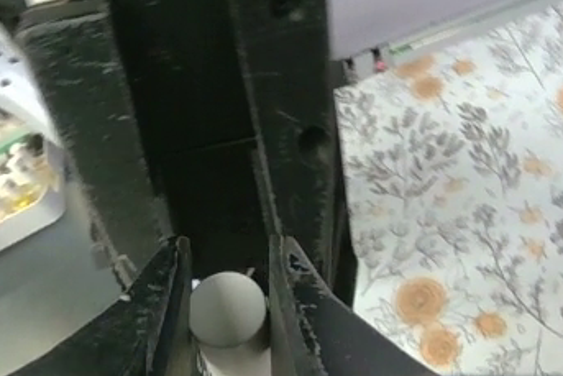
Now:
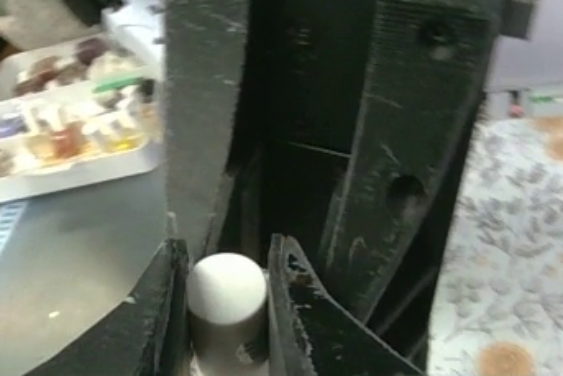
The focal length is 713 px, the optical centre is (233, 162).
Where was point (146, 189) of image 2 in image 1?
[60, 237]
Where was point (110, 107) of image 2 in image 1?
[3, 169]
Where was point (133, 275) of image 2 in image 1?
[63, 323]
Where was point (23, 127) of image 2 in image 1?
out of view
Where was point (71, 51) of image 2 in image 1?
out of view
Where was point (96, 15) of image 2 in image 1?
out of view
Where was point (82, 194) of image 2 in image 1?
out of view
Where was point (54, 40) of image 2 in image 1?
out of view
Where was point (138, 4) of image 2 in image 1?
out of view
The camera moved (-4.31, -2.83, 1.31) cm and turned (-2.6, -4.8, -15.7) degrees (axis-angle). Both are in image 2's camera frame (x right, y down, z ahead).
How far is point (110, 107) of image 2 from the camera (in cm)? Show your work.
Match in image 1: (3, 169)
Lens distortion: small
Without the rotation = (3, 169) rotated by (2.6, 4.8, 15.7) degrees = (77, 84)
Shift in x = 77 - 110 = -33 px
Pixels from centre = 77 - 233 = -156 px
Depth = (focal length · move right - pixels from centre · move ahead) / shift = (713 · (-4.31) - (-156) · 1.31) / (-33) = (-3073.03 - (-204.36)) / (-33) = -2868.67 / (-33) = 86.9 cm
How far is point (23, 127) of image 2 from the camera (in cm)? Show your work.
Match in image 1: out of view, so can't triangulate
Depth by eye ≈ 89.3 cm
